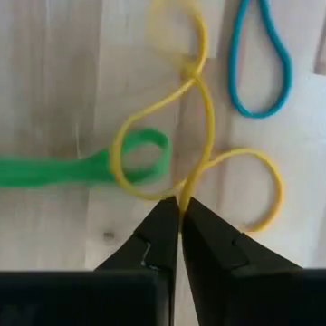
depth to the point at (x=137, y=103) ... 10.9 centimeters
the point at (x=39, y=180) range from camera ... 10.5 centimeters
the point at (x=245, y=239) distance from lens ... 7.4 centimeters
